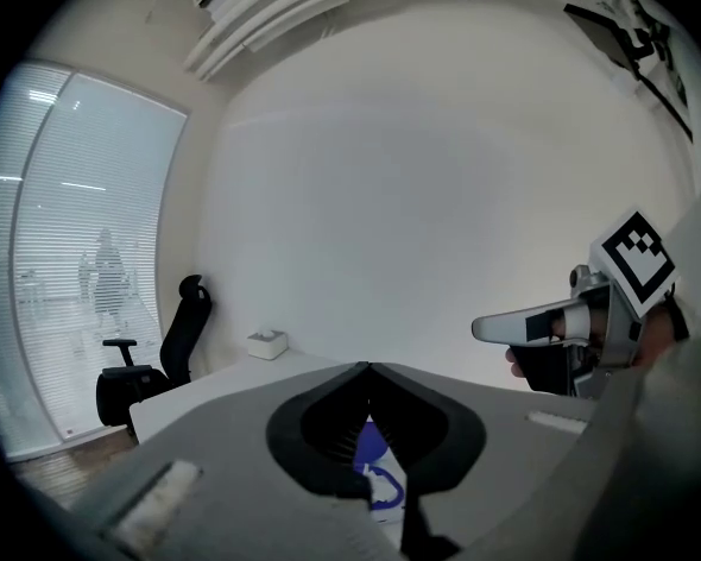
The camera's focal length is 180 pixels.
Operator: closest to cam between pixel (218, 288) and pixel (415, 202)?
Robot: Pixel (415, 202).
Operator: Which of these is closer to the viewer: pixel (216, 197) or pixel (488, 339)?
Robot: Pixel (488, 339).
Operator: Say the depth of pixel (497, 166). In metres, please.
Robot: 0.358 m.
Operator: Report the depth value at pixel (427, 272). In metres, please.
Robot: 0.472 m.
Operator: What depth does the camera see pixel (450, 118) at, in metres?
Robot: 0.395 m.
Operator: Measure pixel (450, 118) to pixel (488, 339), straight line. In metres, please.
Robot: 0.659 m.
